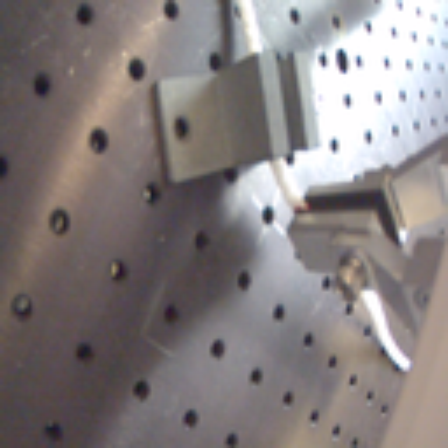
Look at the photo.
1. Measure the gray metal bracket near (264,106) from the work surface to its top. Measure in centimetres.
2.9
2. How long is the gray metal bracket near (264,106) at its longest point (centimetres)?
5.9
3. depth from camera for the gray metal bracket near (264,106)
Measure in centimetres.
12.4
